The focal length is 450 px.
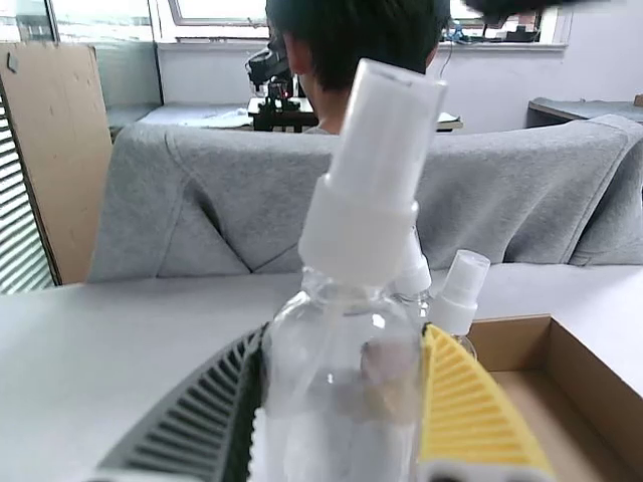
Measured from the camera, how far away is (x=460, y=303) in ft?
0.80

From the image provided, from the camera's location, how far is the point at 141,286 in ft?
1.64

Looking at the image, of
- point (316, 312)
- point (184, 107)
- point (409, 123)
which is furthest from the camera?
point (184, 107)

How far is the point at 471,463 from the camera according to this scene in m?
0.08

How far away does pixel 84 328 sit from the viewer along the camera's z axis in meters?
0.43

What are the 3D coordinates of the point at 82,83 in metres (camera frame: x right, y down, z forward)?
(-0.544, -0.358, 1.030)

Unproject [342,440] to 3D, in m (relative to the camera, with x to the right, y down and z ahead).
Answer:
(0.004, 0.047, 0.107)

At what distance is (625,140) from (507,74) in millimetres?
2041

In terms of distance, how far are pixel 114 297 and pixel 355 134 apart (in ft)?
1.50

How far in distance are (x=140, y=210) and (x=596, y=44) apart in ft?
8.09

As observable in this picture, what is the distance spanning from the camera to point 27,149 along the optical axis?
2.764 ft

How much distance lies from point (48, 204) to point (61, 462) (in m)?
0.75

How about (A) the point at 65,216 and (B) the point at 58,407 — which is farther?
(A) the point at 65,216

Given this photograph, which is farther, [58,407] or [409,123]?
[58,407]

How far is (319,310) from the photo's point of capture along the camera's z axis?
10.8cm

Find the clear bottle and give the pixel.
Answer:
[337, 373]

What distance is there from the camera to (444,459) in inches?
3.22

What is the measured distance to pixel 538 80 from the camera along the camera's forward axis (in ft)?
7.28
